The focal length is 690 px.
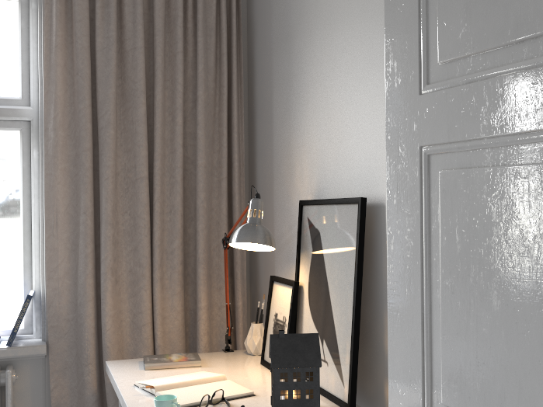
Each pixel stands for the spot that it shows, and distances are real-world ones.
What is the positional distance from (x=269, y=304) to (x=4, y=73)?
151cm

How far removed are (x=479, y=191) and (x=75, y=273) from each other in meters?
1.95

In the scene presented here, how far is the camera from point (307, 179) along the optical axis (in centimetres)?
250

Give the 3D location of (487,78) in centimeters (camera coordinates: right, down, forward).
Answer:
(42, -24, 132)

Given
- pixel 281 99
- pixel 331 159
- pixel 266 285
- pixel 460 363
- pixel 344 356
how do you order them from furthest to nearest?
1. pixel 266 285
2. pixel 281 99
3. pixel 331 159
4. pixel 344 356
5. pixel 460 363

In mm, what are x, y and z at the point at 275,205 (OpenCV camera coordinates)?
(16, 8, 2838)

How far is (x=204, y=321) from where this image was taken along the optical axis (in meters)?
2.91

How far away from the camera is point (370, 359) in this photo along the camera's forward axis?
6.66 feet

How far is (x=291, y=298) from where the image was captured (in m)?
2.37

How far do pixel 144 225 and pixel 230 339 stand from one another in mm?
593

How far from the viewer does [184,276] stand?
9.84 ft

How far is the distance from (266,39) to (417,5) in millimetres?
1499

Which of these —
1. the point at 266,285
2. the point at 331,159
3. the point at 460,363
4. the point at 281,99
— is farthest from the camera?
the point at 266,285

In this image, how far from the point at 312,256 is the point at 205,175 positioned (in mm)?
835

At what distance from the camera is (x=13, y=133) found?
2.98 m

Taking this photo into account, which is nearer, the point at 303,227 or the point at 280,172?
the point at 303,227

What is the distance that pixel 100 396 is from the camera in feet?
9.32

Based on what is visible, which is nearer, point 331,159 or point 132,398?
point 132,398

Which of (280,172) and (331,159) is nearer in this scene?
(331,159)

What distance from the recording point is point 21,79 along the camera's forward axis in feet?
9.75

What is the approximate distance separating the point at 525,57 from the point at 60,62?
208 centimetres

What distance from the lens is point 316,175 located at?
2417 mm

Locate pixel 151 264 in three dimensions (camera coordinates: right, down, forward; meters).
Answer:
(-0.51, 0.26, 2.91)
